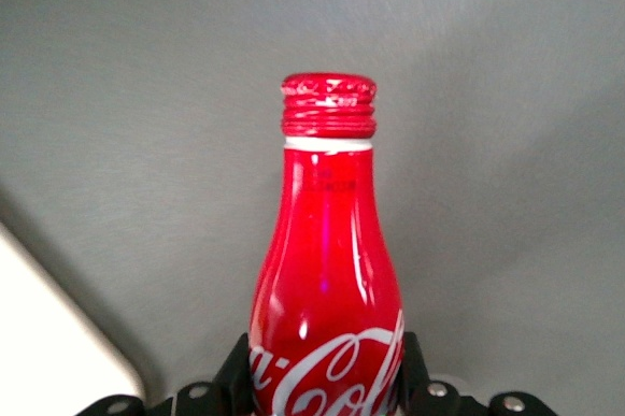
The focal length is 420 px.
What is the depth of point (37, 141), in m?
0.206
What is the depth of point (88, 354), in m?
0.223
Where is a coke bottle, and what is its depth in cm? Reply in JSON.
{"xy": [326, 329], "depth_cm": 11.2}
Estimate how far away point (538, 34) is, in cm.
19.8
